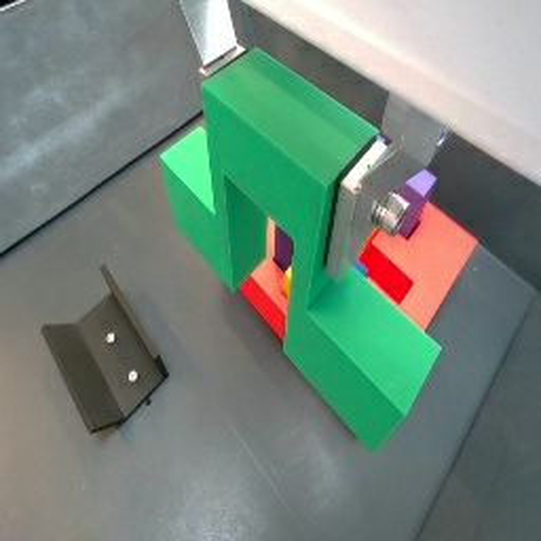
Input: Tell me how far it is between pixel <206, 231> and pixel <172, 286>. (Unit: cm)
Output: 26.5 cm.
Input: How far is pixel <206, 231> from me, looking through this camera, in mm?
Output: 192 mm.
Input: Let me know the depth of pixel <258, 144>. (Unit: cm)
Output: 12.0 cm.
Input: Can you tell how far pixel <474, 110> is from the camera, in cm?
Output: 6.2 cm.
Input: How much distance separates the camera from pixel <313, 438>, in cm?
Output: 36.0 cm.
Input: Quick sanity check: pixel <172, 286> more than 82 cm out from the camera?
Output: No.
